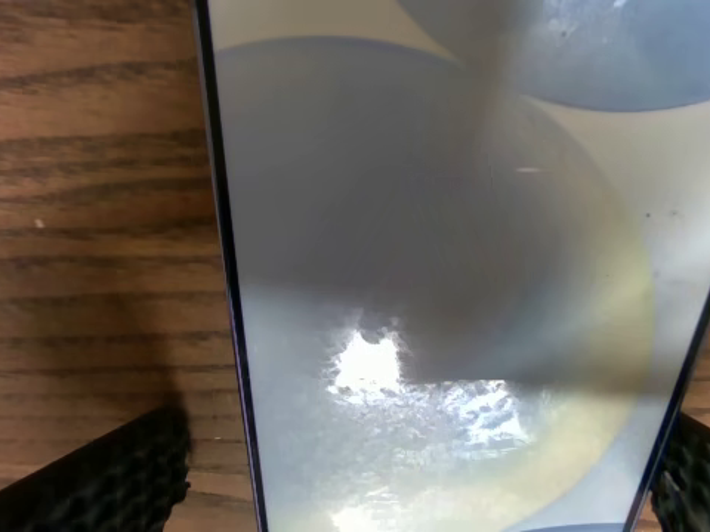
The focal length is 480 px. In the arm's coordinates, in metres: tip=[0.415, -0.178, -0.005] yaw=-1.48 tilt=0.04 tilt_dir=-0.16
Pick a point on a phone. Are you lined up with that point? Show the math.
Phone: pixel (491, 160)
Spot straight below the gripper: (397, 436)
Gap right in the picture ≈ 0.012 m
Gap up in the picture ≈ 0.056 m
Picture right, in the arm's axes = (cos(yaw), sin(yaw)) = (cos(-1.48), sin(-1.48)) = (0.091, -0.996)
Picture up, in the arm's axes = (-sin(yaw), cos(yaw)) = (0.996, 0.091)
Move = gap right × picture right + gap up × picture up = 0.012 × (0.091, -0.996) + 0.056 × (0.996, 0.091) = (0.057, -0.007) m
New position = tip + move = (0.415, -0.178) + (0.057, -0.007) = (0.472, -0.185) m
Length of the move = √(0.057² + (-0.007)²) = 0.057 m
Lined up (within 0.02 m)? 0.057 ≥ 0.02, so no
